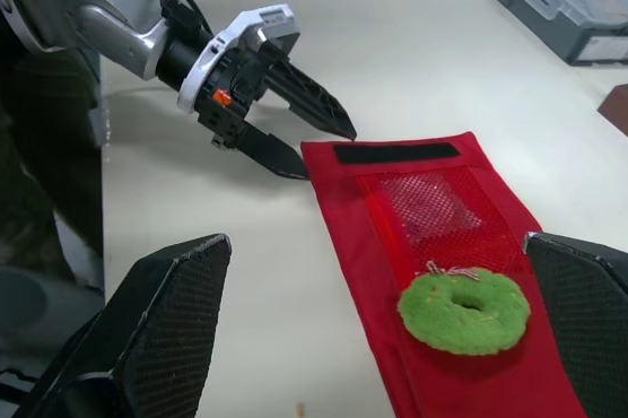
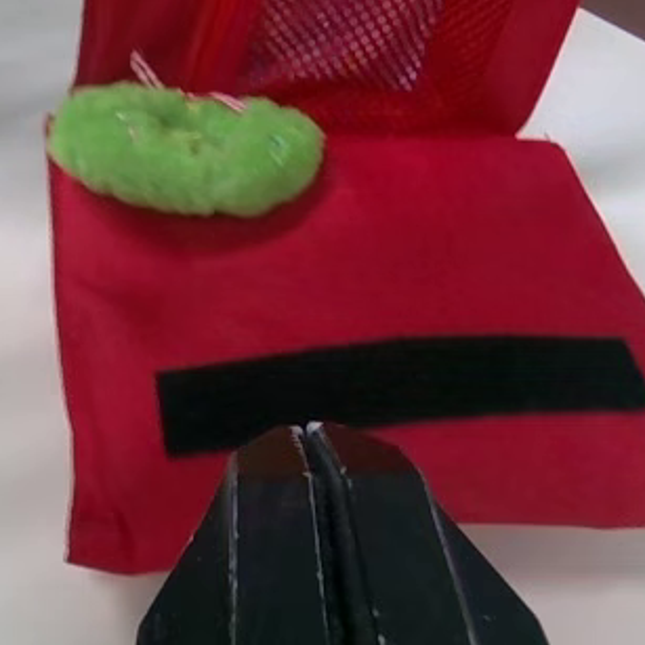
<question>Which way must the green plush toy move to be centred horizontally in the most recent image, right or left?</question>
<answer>right</answer>
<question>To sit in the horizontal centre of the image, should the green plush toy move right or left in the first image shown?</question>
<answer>left</answer>
